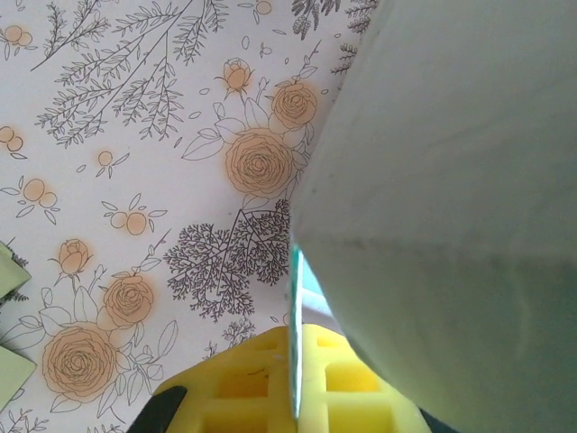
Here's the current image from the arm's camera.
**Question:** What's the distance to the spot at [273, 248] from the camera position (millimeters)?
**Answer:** Approximately 201 millimeters.

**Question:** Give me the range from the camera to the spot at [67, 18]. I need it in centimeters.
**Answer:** Approximately 21.0 centimeters.

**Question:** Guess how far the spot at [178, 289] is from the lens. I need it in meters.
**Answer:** Approximately 0.197 meters.

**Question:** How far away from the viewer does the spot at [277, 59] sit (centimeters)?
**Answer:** Approximately 21.3 centimeters.

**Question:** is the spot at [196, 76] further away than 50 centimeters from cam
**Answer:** No.

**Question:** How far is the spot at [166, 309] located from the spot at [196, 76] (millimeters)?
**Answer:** Approximately 137 millimeters.

